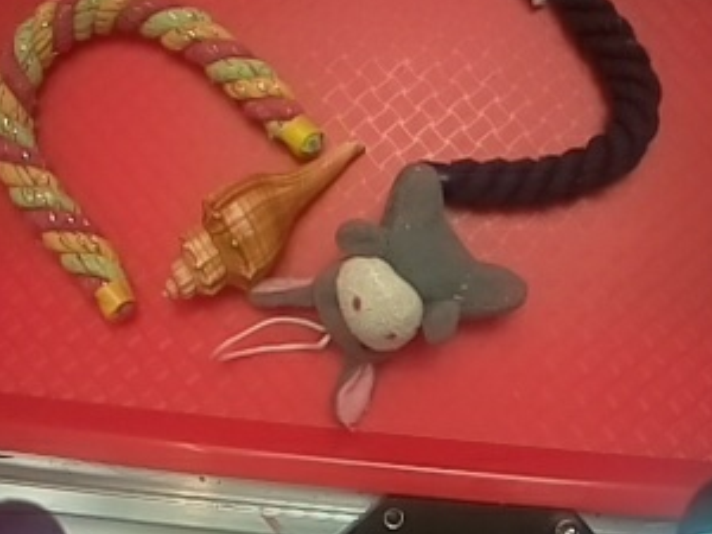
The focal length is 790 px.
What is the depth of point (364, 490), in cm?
27.5
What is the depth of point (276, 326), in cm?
28.7
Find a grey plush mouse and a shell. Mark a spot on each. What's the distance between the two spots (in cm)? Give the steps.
Grey plush mouse: pixel (407, 283), depth ≈ 26.0 cm
Shell: pixel (233, 248), depth ≈ 26.6 cm
Gap across the image ≈ 6.0 cm
Depth gap = 26.6 − 26.0 = 0.6 cm
Distance = √(gap across the image² + depth gap²) = √(6.0² + 0.6²) = 6.0 cm
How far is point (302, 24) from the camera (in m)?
0.299
